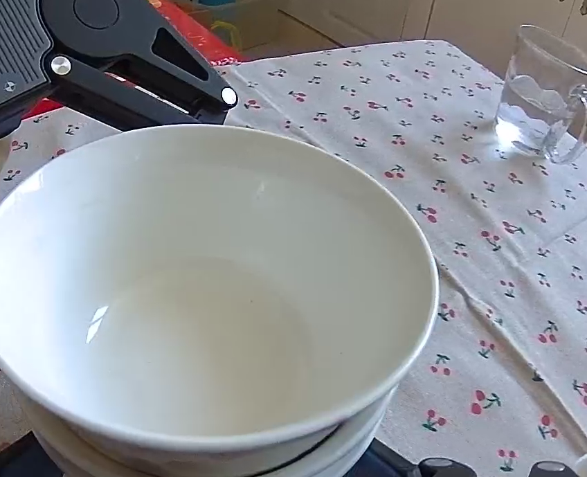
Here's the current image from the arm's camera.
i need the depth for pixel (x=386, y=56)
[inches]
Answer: Approx. 19.8 inches.
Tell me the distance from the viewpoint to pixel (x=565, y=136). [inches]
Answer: Approx. 17.0 inches.
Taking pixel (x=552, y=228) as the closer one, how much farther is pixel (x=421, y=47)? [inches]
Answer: Approx. 7.5 inches.
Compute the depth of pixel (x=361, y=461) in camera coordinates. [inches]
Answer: Approx. 4.2 inches.
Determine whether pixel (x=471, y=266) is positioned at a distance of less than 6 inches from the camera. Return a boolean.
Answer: False
